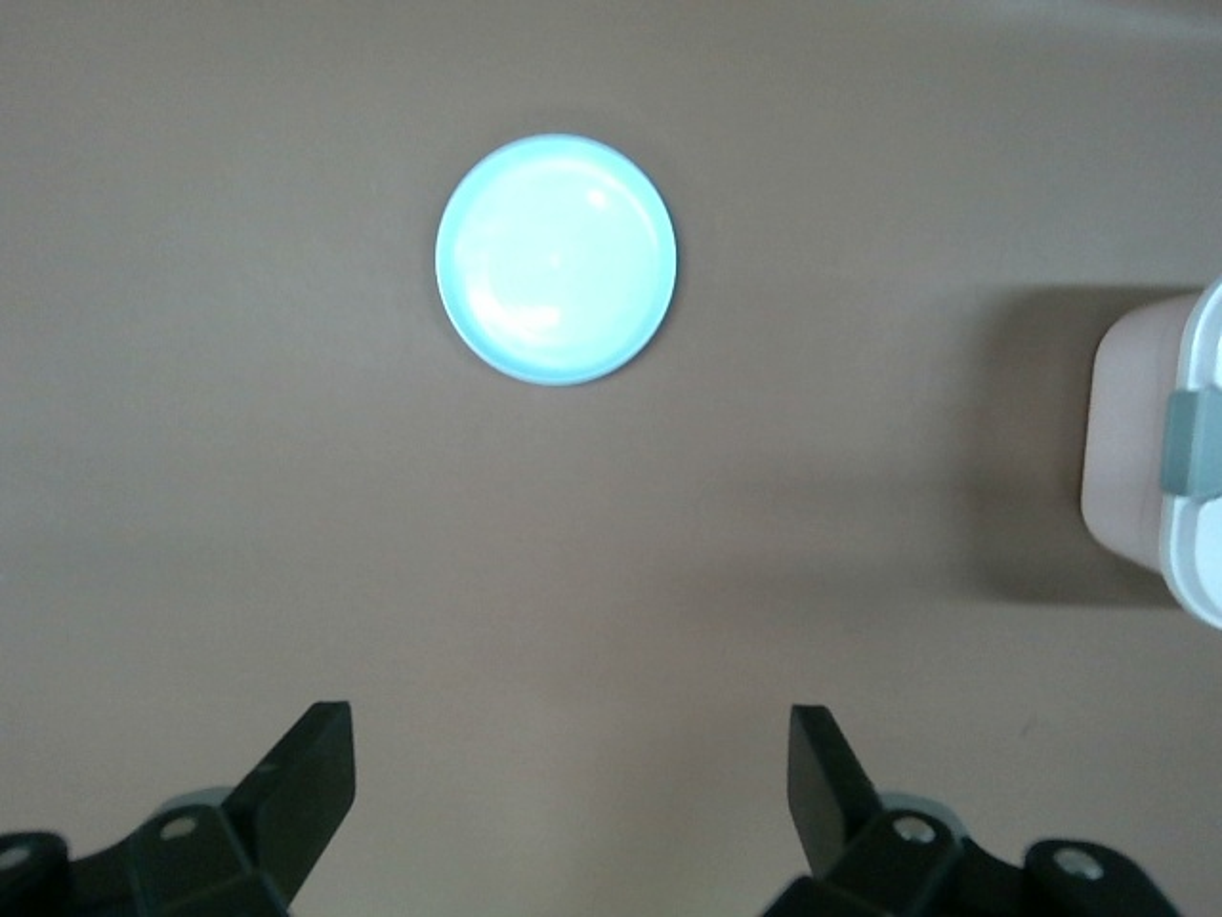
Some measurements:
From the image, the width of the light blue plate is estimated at eighteen centimetres.
